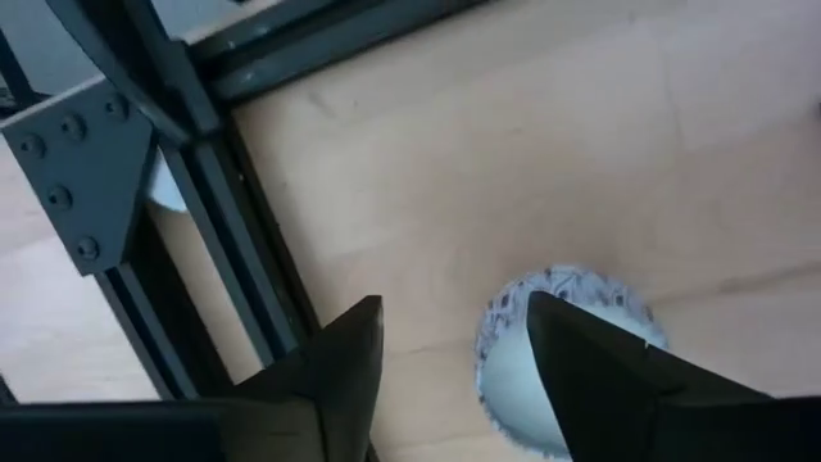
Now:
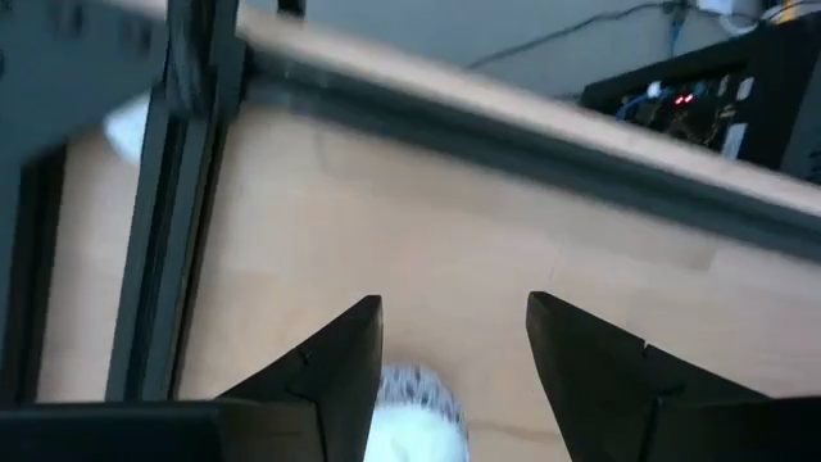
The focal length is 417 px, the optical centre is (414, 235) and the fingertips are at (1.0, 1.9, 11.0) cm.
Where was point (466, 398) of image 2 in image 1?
[633, 275]
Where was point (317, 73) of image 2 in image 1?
[252, 24]
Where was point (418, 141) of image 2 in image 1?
[410, 23]
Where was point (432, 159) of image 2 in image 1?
[437, 33]
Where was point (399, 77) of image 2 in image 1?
out of view
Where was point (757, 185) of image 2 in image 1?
out of view
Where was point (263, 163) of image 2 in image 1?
[290, 150]
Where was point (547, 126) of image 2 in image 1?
out of view
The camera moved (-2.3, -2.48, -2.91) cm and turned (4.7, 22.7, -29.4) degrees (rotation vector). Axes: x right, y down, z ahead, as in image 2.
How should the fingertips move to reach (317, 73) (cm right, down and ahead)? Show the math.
Match in image 1: (252, 24)
Lens distortion: small
Corrected for the turn = (252, 24) rotated by (-4.7, -22.7, 29.4) degrees = (192, -77)
Disparity in y = -77 - 73 = -150 px
Pixels from centre = -77 - 235 = -312 px
Depth = (focal length * move down - pixels from centre * move ahead) / disparity = (417 * (-2.48) - (-312) * (-2.91)) / (-150) = (-1034.16 - 907.92) / (-150) = -1942.08 / (-150) = 12.9 cm
Right of the camera = (x - centre x) * depth / focal length = (317 - 414) * 12.9 / 417 = -3.0 cm
Down from the camera = (y - centre y) * depth / focal length = (73 - 235) * 12.9 / 417 = -5.0 cm
Offset = (right, down, depth) - fingertips = (-3.0, -5.0, 12.9) - (1.0, 1.9, 11.0) = (-4.0, -6.9, 1.9) cm
Between the fingers? no
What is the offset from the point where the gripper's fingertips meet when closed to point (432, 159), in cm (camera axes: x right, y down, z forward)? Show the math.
Match in image 1: (437, 33)
Lens distortion: small
Corrected for the turn = (437, 33) rotated by (-4.7, -22.7, 29.4) degrees = (365, 66)
Disparity in y = 66 - 159 = -93 px
Pixels from centre = 66 - 235 = -169 px
Depth = (focal length * move down - pixels from centre * move ahead) / disparity = (417 * (-2.48) - (-169) * (-2.91)) / (-93) = (-1034.16 - 491.79) / (-93) = -1525.95 / (-93) = 16.4 cm
Right of the camera = (x - centre x) * depth / focal length = (432 - 414) * 16.4 / 417 = 0.7 cm
Down from the camera = (y - centre y) * depth / focal length = (159 - 235) * 16.4 / 417 = -3.0 cm
Offset = (right, down, depth) - fingertips = (0.7, -3.0, 16.4) - (1.0, 1.9, 11.0) = (-0.3, -4.9, 5.4) cm
Between the fingers? no
